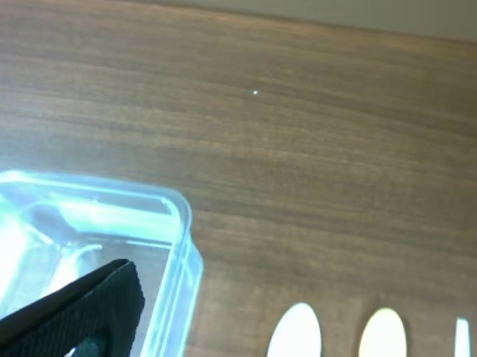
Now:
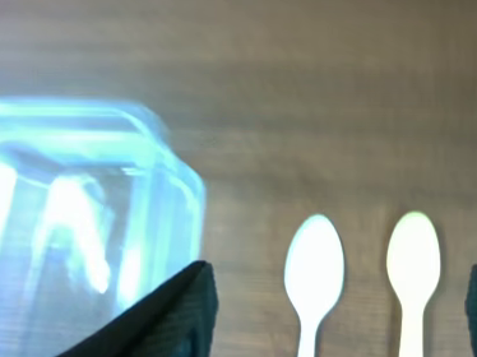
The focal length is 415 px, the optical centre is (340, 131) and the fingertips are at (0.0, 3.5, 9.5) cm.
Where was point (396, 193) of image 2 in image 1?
[371, 288]
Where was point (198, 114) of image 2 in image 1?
[204, 197]
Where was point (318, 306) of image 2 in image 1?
out of view
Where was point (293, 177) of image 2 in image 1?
[284, 265]
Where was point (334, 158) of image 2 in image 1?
[321, 252]
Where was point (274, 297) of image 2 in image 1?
out of view
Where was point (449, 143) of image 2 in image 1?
[419, 247]
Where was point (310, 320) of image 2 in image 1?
out of view
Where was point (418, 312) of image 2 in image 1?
out of view
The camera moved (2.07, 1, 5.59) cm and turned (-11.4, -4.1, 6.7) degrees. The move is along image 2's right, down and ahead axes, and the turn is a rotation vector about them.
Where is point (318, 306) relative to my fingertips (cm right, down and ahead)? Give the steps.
Match in image 1: out of view, so can't triangulate
Estimated depth ≈ 26.1 cm
Right of the camera = (x - centre x) × depth / focal length = (318 - 340) × 26.1 / 415 = -1.4 cm
Down from the camera = (y - centre y) × depth / focal length = (306 - 131) × 26.1 / 415 = 11.0 cm
Offset = (right, down, depth) - fingertips = (-1.4, 11.0, 26.1) - (0.0, 3.5, 9.5) = (-1.4, 7.5, 16.6) cm
Would the fingertips close on that exact spot? no
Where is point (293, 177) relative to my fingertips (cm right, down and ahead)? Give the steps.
Match in image 1: (284, 265)
Lens distortion: small
Without the rotation = (284, 265) rotated by (11.4, 4.1, -6.7) degrees = (326, 181)
Disparity in x = 326 - 293 = 33 px
Pixels from centre = 326 - 340 = -14 px
Depth = (focal length × move right - pixels from centre × move ahead) / disparity = (415 × 2.07 - (-14) × 5.59) / 33 = (859.05 - (-78.26)) / 33 = 937.31 / 33 = 28.4 cm
Right of the camera = (x - centre x) × depth / focal length = (293 - 340) × 28.4 / 415 = -3.2 cm
Down from the camera = (y - centre y) × depth / focal length = (177 - 131) × 28.4 / 415 = 3.1 cm
Offset = (right, down, depth) - fingertips = (-3.2, 3.1, 28.4) - (0.0, 3.5, 9.5) = (-3.2, -0.4, 18.9) cm
Would the fingertips close on that exact spot? no
